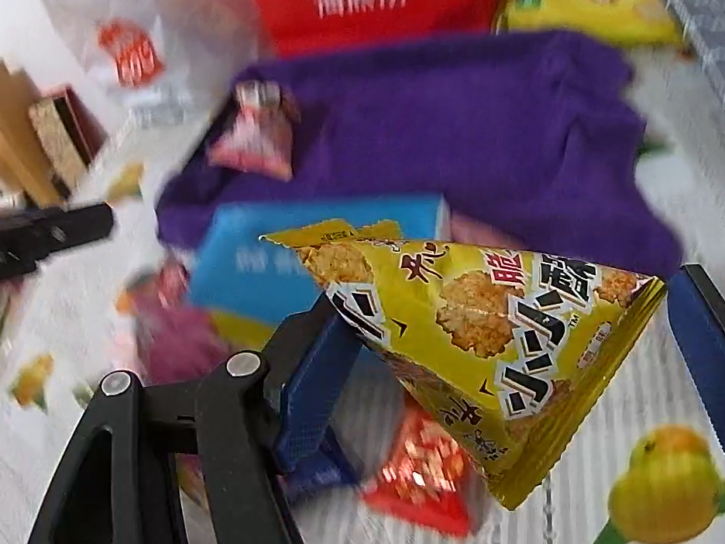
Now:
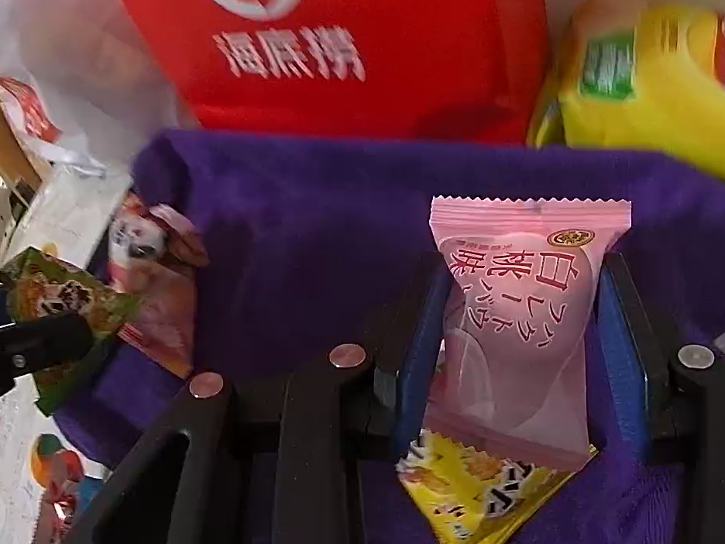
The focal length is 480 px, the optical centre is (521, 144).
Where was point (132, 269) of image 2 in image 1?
[260, 109]
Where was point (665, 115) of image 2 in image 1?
[561, 12]
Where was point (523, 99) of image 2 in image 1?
[486, 10]
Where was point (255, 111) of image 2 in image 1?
[327, 37]
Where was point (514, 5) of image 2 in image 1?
out of view
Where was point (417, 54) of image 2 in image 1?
out of view
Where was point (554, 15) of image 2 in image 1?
out of view
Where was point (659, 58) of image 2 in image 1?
out of view
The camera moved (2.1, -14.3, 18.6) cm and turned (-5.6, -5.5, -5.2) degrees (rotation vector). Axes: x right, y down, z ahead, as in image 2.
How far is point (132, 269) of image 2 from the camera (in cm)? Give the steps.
Same point in image 1: (260, 109)
Lens distortion: too large to triangulate
Depth by eye ≈ 17.2 cm
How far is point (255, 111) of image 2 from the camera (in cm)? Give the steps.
Same point in image 1: (327, 37)
Lens distortion: too large to triangulate
Depth by eye ≈ 24.9 cm
